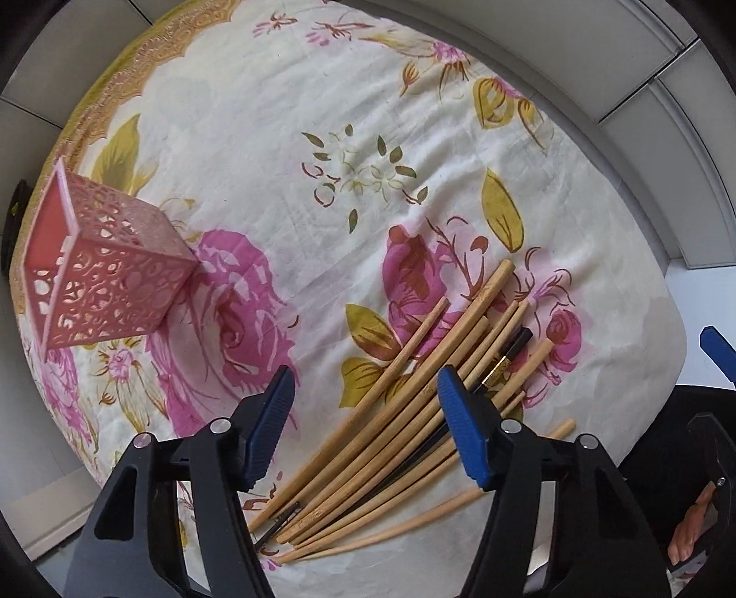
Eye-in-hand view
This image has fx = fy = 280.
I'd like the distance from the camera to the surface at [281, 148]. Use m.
0.157 m
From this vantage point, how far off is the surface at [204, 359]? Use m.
0.160 m
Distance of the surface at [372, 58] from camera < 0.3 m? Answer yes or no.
Yes
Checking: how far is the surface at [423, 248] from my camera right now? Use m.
0.151 m
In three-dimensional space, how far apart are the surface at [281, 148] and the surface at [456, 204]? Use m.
0.114 m
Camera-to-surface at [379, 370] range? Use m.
0.153 m
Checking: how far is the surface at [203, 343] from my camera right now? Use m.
0.160 m
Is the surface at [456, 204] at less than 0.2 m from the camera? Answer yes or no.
Yes
